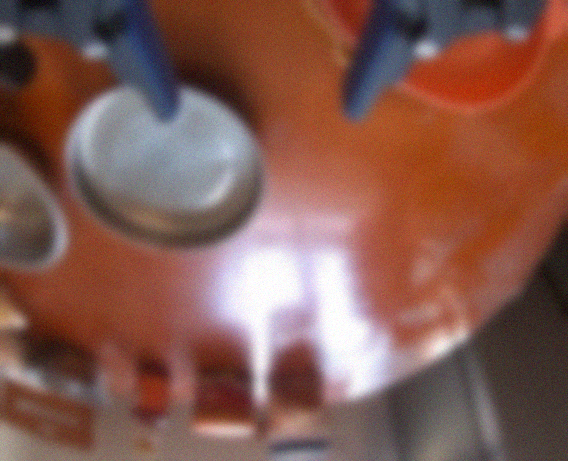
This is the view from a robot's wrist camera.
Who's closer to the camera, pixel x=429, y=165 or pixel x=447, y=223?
pixel x=429, y=165
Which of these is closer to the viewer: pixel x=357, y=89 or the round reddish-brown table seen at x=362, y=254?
pixel x=357, y=89
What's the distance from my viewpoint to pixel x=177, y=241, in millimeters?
251
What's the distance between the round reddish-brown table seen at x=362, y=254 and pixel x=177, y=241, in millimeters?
165
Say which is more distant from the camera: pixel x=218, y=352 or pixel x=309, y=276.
pixel x=218, y=352
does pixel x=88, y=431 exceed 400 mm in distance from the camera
yes
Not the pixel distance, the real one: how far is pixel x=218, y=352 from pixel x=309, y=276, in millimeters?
210
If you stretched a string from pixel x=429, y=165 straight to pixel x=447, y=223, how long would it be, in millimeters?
76
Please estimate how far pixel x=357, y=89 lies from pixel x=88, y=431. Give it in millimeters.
1278
